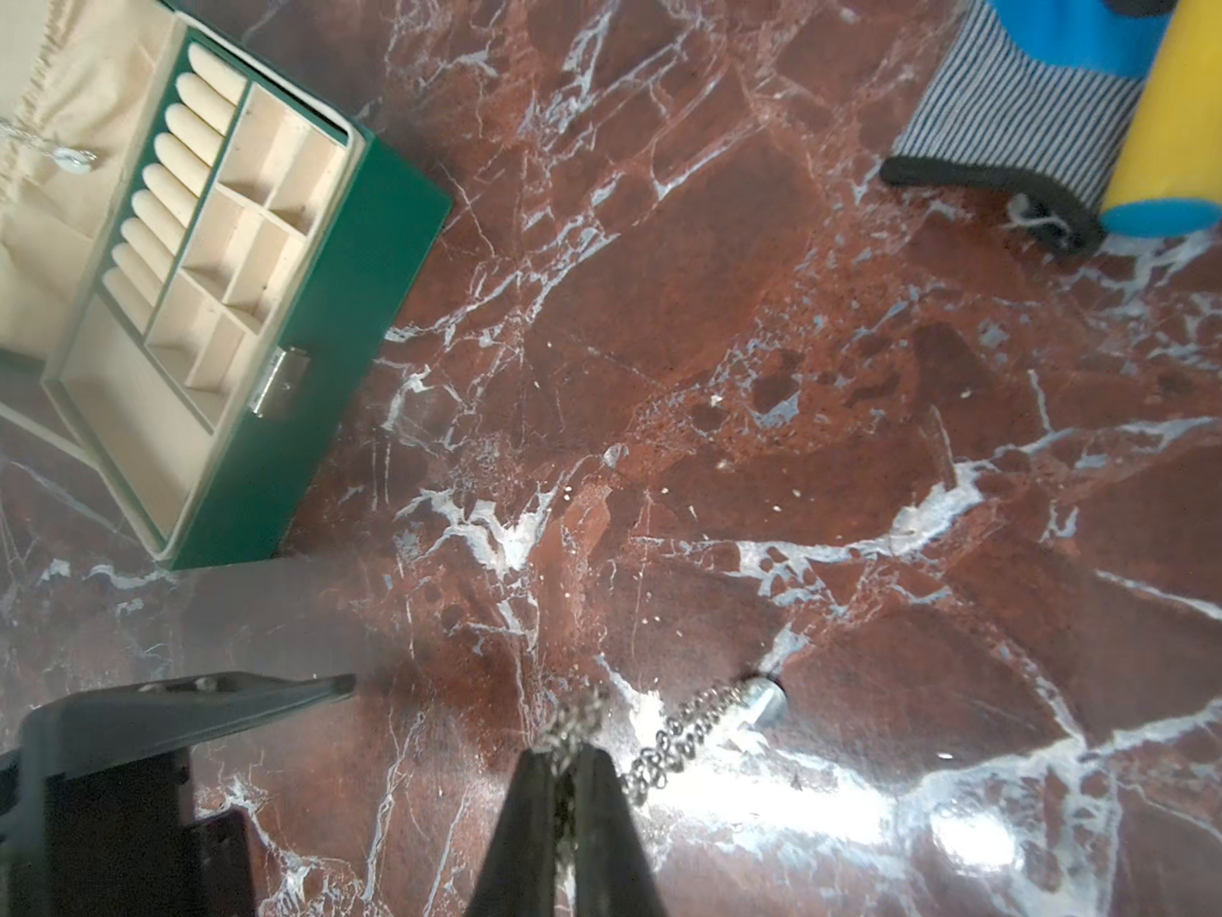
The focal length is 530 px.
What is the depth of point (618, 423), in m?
0.236
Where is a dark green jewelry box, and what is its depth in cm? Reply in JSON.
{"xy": [275, 222], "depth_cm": 25.5}
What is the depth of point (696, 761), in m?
0.217
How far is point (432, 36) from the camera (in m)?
0.288
